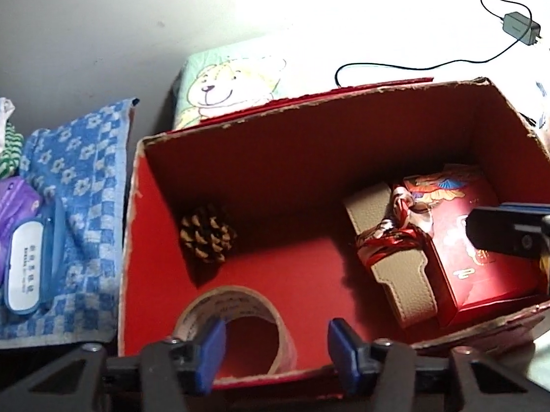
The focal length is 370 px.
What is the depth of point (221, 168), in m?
0.300
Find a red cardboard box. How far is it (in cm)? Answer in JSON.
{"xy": [135, 254], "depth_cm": 22.2}
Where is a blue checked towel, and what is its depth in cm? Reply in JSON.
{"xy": [85, 185], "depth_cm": 47.6}
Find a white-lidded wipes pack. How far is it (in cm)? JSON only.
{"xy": [24, 269], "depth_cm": 40.5}
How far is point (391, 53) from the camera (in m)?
0.505
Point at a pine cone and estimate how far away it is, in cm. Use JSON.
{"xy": [207, 232], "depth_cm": 31.4}
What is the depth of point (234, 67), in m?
0.541
